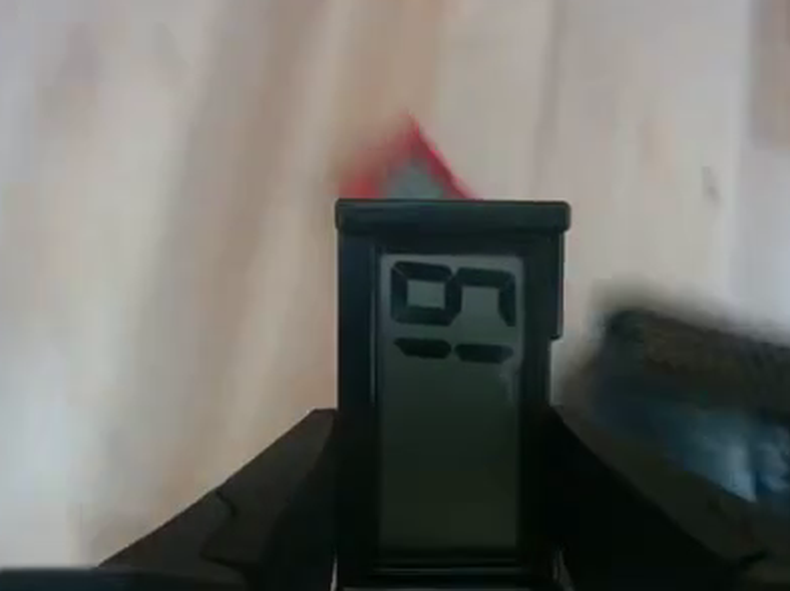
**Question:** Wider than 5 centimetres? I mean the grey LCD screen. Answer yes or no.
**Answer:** No

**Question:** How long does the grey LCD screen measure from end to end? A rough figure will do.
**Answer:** 5 centimetres

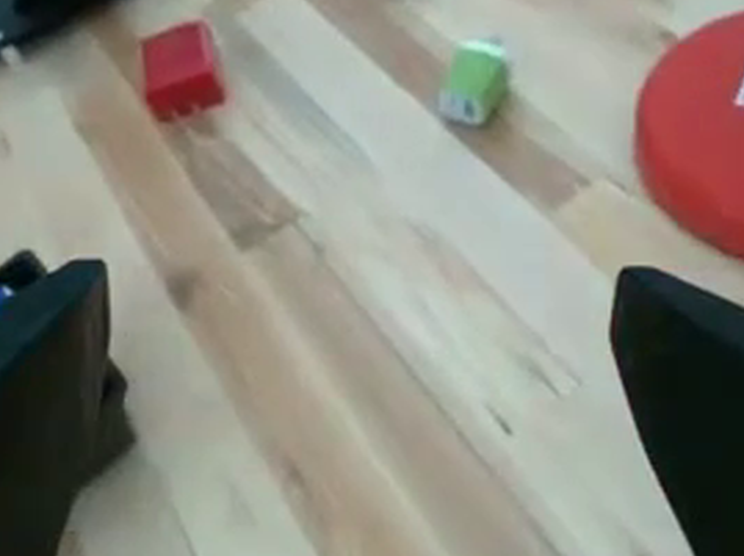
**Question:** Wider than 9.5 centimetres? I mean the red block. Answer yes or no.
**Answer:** No

